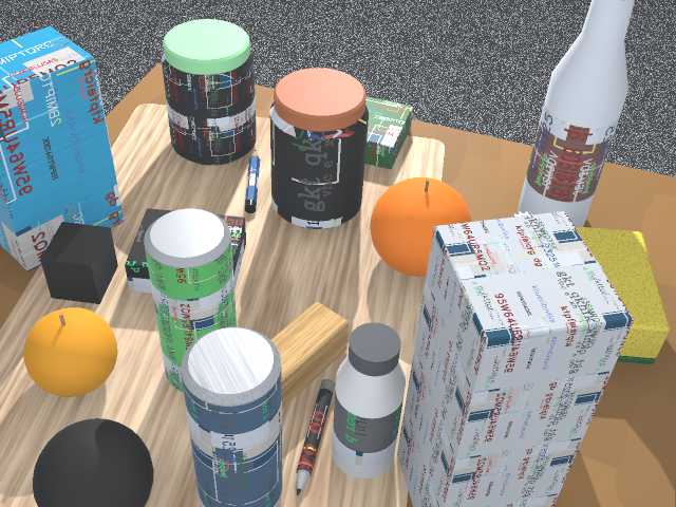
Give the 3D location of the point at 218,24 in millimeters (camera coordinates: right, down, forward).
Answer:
(-108, -206, 740)

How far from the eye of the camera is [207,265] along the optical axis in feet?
1.620

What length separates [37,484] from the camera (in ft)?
1.536

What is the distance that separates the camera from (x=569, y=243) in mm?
404

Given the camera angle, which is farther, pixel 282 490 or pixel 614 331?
pixel 282 490

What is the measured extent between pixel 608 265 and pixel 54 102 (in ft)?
1.423

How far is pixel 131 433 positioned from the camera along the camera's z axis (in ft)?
1.610

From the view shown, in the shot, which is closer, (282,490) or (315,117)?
(282,490)

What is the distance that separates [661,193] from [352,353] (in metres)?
0.435

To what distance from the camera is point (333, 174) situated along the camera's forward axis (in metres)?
0.667

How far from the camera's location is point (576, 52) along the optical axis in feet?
2.042

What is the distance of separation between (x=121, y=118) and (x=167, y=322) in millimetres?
359

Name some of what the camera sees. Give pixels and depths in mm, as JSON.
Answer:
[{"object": "ball", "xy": [93, 467], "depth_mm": 461}, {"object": "jar", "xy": [209, 91], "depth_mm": 710}, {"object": "bottle", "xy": [368, 401], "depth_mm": 483}]

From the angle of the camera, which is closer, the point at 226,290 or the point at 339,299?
the point at 226,290

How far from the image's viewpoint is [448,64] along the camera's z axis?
2.272 m

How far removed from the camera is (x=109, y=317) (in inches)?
24.80

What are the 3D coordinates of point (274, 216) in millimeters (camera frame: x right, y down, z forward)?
(-56, -33, 724)

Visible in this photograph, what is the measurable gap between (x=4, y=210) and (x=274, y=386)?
311mm
